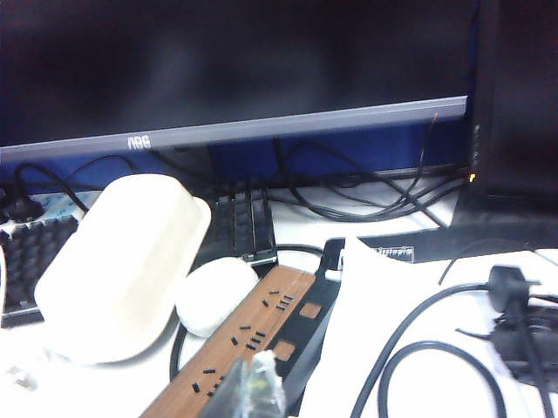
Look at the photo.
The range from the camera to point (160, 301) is 33 centimeters.
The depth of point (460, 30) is 32 centimeters.
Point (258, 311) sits 31 centimeters from the camera.
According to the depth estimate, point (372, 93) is 35 centimeters from the camera.
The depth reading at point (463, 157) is 52 centimeters.
